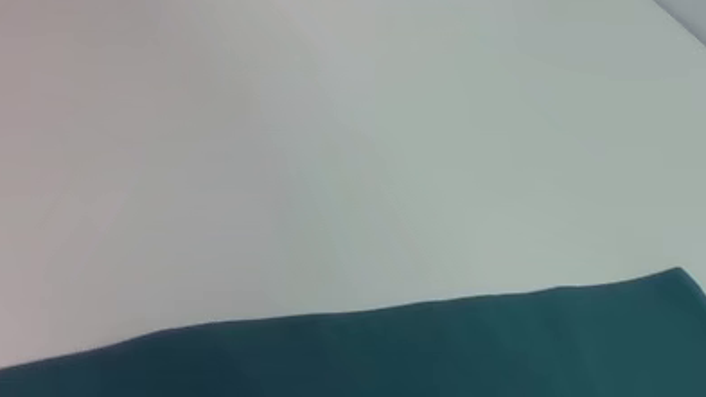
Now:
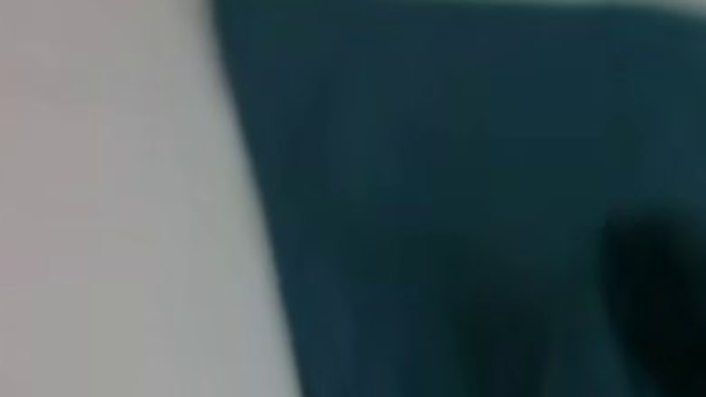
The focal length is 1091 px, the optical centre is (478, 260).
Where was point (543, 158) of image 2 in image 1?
out of view
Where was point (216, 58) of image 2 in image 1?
out of view
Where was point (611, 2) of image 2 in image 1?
[156, 330]
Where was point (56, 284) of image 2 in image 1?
out of view
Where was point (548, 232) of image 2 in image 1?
out of view
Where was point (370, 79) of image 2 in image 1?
out of view
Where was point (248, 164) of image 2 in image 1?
out of view
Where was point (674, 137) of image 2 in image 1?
out of view
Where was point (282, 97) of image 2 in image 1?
out of view
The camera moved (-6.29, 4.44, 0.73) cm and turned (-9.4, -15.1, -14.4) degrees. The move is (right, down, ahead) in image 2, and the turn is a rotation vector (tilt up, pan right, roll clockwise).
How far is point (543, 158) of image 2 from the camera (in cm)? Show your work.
Same point in image 1: out of view, so can't triangulate
Depth ≈ 39.8 cm
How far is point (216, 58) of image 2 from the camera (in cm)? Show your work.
Same point in image 1: out of view, so can't triangulate
Depth ≈ 36.6 cm
